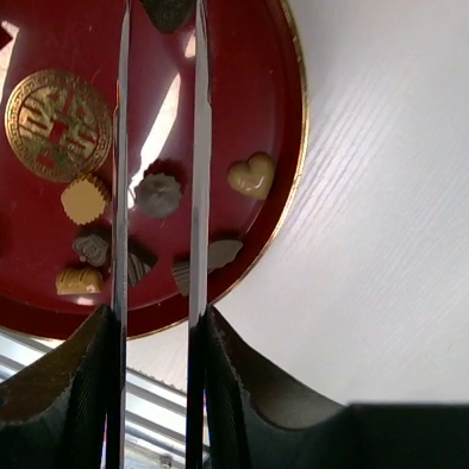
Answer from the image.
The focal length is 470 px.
For the fingertips to be even with the dark red plate at (60, 18), the arm must advance 19 cm.
Distance from the fingertips to the gold emblem at (57, 113): 19 cm.
